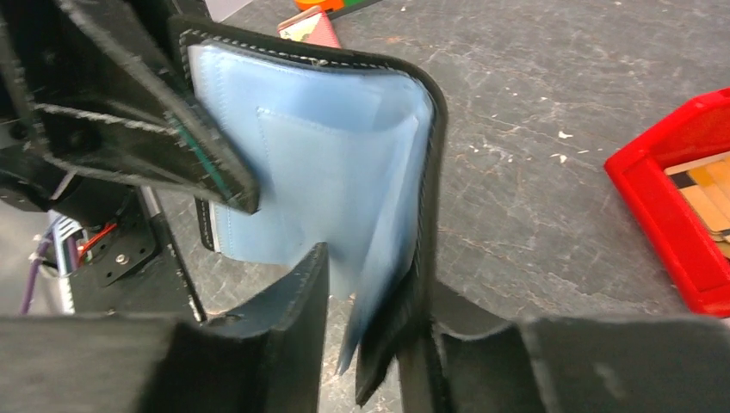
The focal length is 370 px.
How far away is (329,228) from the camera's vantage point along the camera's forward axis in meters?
0.135

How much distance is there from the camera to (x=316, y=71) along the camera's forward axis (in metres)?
0.104

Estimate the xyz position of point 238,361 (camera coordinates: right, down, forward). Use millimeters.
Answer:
(-16, 20, 47)

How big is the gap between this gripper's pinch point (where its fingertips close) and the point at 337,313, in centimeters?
16.9

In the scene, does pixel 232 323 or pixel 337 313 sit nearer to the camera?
pixel 232 323

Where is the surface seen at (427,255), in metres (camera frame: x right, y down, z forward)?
(0.016, 0.012, 0.095)

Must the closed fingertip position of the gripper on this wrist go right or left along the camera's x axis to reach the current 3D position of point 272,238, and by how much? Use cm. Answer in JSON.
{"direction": "left", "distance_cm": 3.5}

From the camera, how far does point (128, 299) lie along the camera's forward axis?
363mm

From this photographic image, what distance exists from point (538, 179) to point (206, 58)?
28.0cm

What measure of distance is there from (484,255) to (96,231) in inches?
15.85

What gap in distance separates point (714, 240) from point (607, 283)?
68mm

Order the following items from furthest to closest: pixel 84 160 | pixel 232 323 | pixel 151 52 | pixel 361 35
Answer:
pixel 361 35 > pixel 84 160 > pixel 151 52 > pixel 232 323

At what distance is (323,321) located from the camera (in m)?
0.112

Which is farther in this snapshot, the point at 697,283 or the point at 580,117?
the point at 580,117

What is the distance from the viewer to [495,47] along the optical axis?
396mm

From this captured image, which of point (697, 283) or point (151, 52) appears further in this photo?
point (697, 283)

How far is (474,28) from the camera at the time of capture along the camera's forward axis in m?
0.417

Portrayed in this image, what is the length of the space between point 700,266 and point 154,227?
462 mm

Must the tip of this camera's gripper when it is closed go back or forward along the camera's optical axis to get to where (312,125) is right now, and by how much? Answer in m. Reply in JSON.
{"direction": "back", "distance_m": 0.036}

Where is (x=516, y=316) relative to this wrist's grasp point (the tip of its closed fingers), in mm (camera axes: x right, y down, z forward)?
(113, 62, 118)

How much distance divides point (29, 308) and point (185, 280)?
0.190m

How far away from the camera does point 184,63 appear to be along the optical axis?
0.390ft

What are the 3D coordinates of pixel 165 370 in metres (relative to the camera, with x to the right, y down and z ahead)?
(-0.017, 0.014, 0.032)

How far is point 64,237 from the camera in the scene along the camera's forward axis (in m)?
0.432

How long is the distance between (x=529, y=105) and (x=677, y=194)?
0.151m

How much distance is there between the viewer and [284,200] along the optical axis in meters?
0.135

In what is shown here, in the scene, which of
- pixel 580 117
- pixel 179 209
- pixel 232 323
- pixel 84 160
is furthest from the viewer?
pixel 179 209
